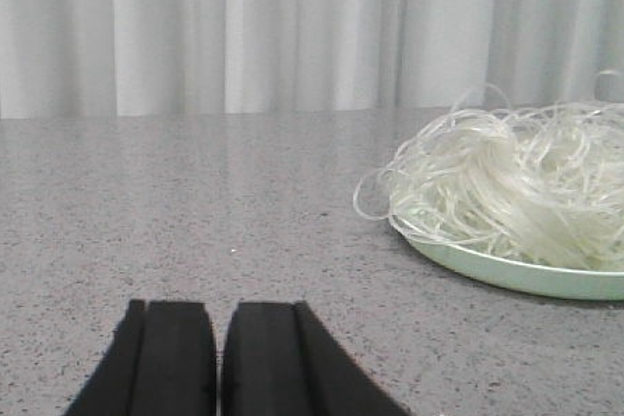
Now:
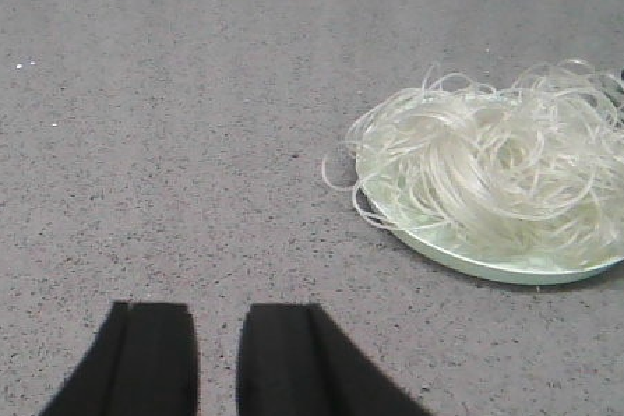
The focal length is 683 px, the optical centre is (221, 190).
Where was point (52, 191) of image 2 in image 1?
[67, 236]
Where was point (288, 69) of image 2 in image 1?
[313, 162]
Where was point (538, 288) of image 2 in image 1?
[610, 304]
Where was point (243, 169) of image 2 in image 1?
[269, 222]
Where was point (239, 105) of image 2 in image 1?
[264, 184]
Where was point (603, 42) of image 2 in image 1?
out of view
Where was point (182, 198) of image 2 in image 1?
[204, 241]
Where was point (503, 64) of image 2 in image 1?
hidden
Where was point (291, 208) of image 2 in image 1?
[322, 248]
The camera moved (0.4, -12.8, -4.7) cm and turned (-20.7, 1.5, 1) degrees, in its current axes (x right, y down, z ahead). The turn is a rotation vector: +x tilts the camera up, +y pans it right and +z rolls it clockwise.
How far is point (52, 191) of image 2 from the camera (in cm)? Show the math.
In image 1: (67, 236)
Lens distortion: small
Without the rotation = (67, 236) rotated by (20.7, -1.5, -1) degrees = (40, -14)
Shift in y = -14 - 191 = -205 px
Pixels from centre = -14 - 190 = -204 px
Depth = (focal length * move down - pixels from centre * move ahead) / shift = (683 * (-12.8) - (-204) * (-4.7)) / (-205) = (-8742.4 - 958.8) / (-205) = -9701.2 / (-205) = 47.3 cm
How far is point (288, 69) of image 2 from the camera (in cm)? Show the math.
In image 1: (313, 162)
Lens distortion: small
Without the rotation = (313, 162) rotated by (20.7, -1.5, -1) degrees = (299, -102)
Shift in y = -102 - 69 = -171 px
Pixels from centre = -102 - 190 = -292 px
Depth = (focal length * move down - pixels from centre * move ahead) / shift = (683 * (-12.8) - (-292) * (-4.7)) / (-171) = (-8742.4 - 1372.4) / (-171) = -10114.8 / (-171) = 59.2 cm
